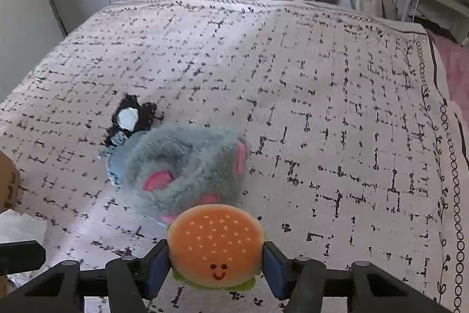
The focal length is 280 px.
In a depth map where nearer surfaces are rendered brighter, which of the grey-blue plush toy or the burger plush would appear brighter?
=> The burger plush
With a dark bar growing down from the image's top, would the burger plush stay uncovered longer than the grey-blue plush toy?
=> Yes
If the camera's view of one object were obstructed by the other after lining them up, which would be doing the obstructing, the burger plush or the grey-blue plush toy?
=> The burger plush
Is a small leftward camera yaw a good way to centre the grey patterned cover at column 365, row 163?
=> No
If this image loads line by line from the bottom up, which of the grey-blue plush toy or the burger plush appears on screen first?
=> The burger plush
